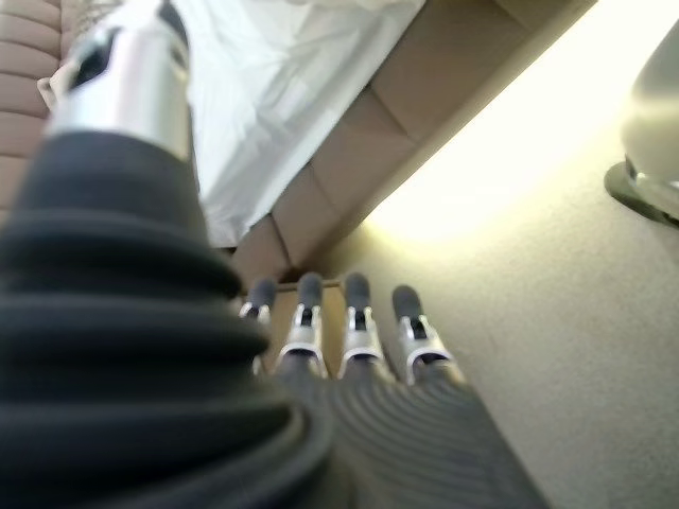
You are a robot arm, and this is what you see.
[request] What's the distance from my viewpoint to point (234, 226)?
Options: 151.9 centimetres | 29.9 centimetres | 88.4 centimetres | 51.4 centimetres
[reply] 88.4 centimetres
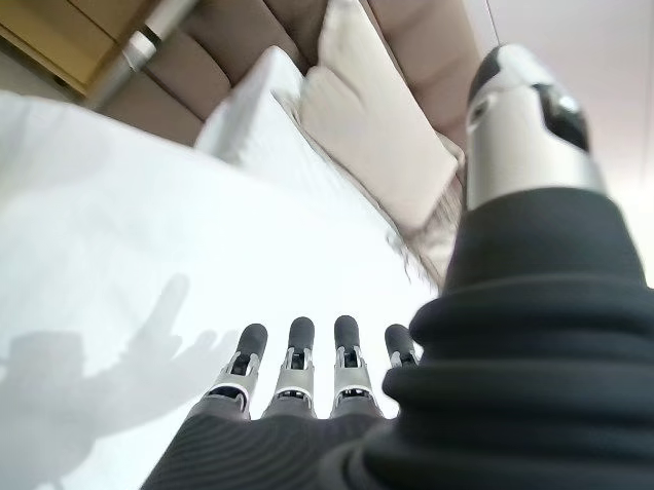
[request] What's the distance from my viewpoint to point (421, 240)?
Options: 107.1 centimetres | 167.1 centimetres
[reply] 107.1 centimetres
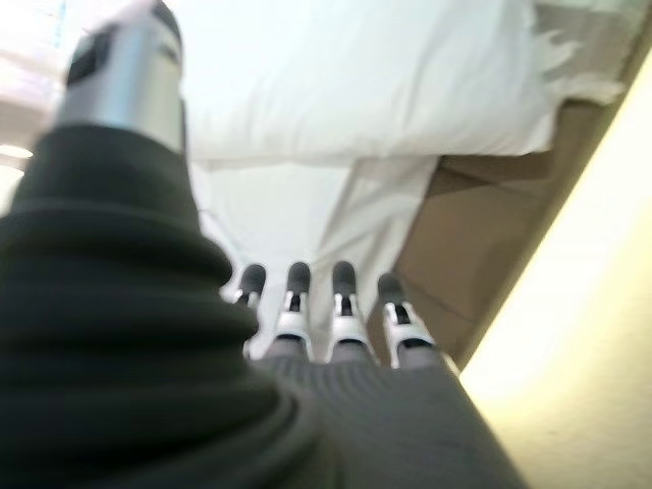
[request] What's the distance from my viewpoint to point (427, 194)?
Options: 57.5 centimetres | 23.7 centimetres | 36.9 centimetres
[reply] 57.5 centimetres
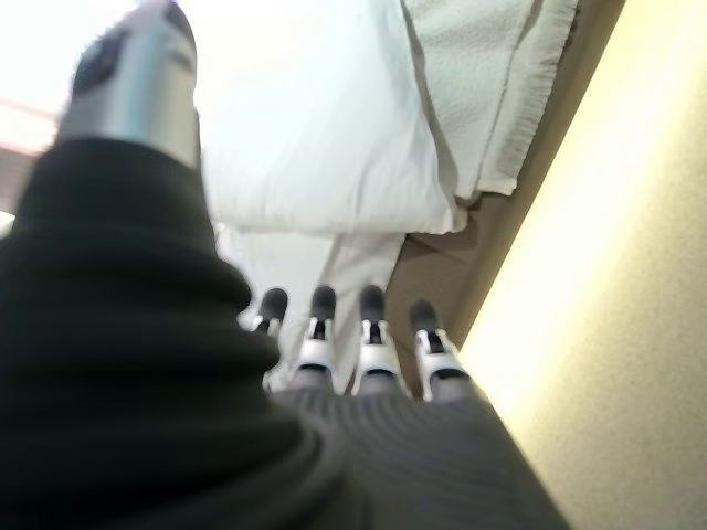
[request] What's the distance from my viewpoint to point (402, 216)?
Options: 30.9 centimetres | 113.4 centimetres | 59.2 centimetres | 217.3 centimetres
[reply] 59.2 centimetres
